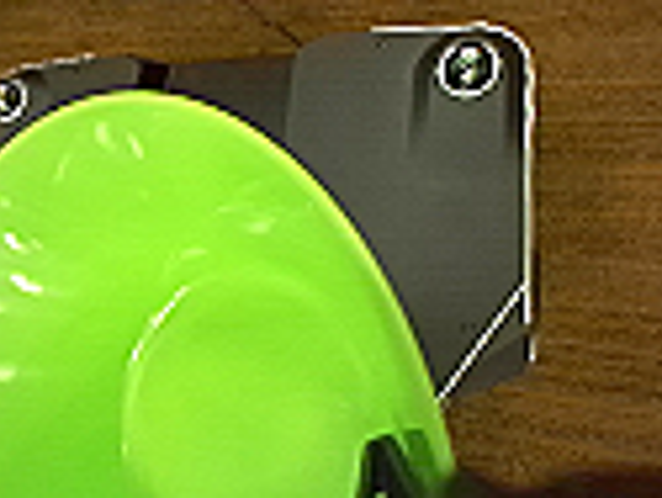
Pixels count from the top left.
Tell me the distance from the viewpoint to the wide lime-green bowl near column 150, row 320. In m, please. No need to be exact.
That's 0.18 m.
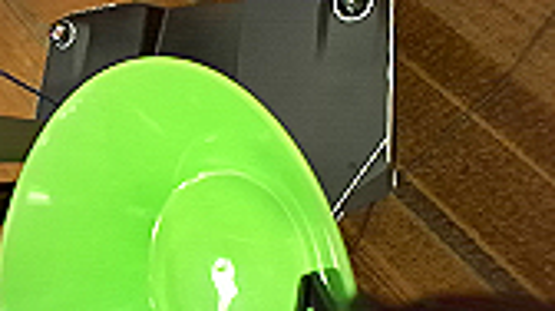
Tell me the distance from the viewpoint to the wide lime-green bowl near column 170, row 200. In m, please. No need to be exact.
That's 0.19 m.
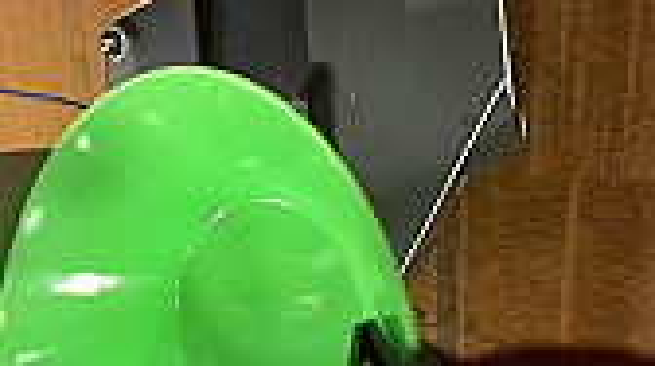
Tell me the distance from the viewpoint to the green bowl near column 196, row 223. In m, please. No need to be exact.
That's 0.18 m.
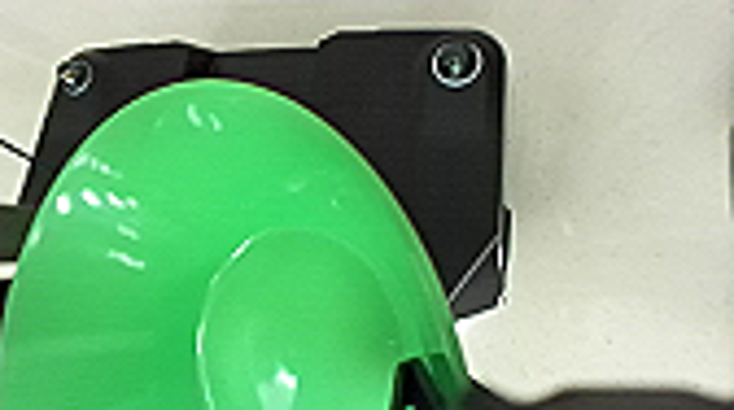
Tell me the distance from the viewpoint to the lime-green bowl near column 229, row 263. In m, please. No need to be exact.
That's 0.19 m.
